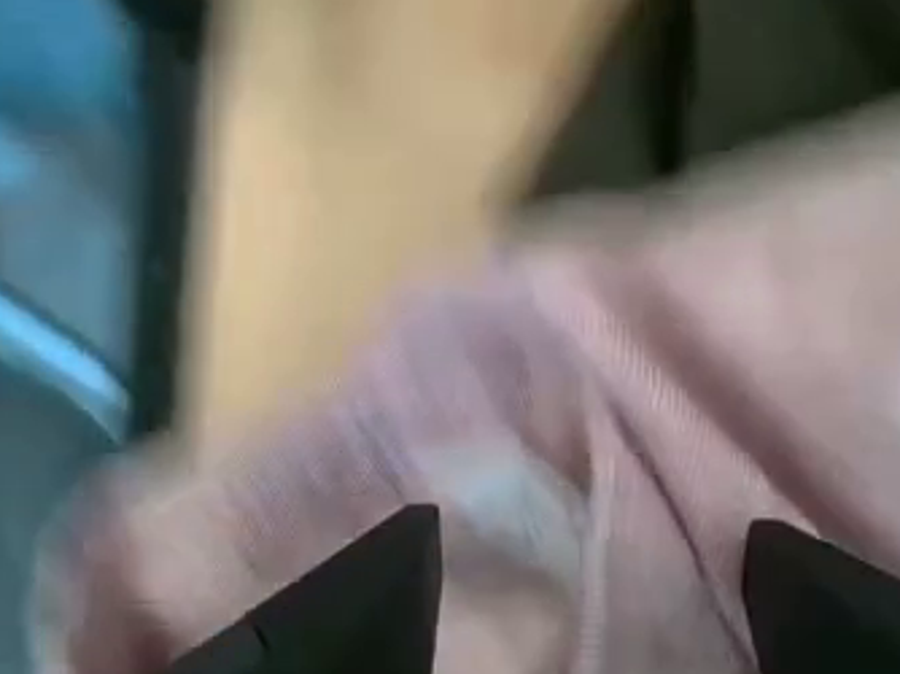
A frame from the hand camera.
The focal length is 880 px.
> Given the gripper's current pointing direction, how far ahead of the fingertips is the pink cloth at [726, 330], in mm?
47 mm
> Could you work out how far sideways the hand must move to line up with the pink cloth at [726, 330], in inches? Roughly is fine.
1 in to the right
